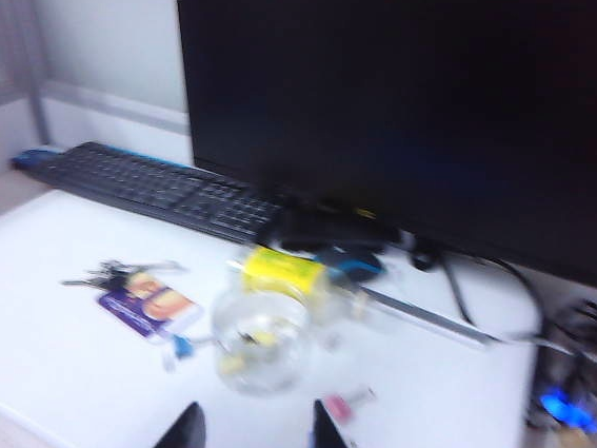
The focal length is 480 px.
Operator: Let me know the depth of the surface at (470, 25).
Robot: 41.3 cm.
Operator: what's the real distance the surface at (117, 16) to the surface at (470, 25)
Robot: 58.2 cm.
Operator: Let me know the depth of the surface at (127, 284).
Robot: 58.6 cm.
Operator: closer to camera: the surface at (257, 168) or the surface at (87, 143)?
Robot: The surface at (257, 168).
